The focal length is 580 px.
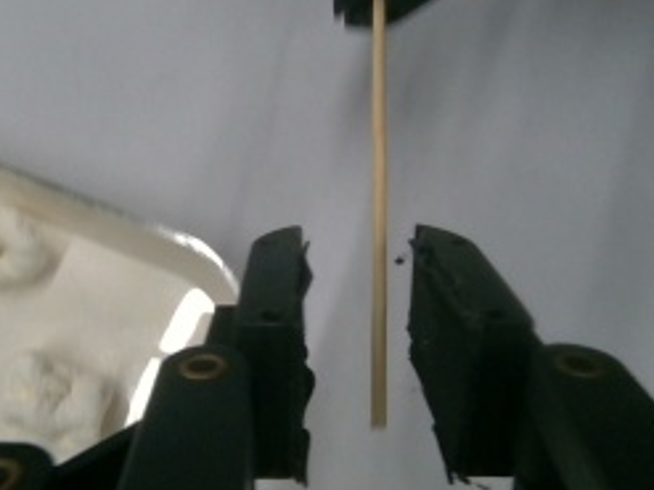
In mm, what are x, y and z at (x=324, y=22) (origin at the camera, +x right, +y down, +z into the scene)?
(-1, -70, 181)

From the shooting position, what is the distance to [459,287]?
8.5cm

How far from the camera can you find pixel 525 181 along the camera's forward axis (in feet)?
0.563

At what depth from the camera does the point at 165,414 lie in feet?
0.201

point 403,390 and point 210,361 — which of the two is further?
point 403,390

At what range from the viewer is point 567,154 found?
17.4 cm

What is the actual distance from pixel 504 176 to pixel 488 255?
2.5 cm

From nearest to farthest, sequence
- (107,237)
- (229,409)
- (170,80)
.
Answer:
(229,409) → (107,237) → (170,80)

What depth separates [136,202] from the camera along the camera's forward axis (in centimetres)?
16.5

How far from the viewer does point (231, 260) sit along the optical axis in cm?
16.2

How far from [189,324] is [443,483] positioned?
79 mm

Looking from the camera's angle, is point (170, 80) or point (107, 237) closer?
point (107, 237)

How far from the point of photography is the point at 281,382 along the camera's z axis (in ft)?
0.239

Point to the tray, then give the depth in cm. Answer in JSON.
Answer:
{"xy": [136, 234], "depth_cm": 14.8}

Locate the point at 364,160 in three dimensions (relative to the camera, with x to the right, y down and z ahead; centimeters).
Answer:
(1.1, -2.5, 17.1)

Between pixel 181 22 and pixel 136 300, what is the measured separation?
0.089 metres

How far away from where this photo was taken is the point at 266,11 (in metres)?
0.181

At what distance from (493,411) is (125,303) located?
0.362ft
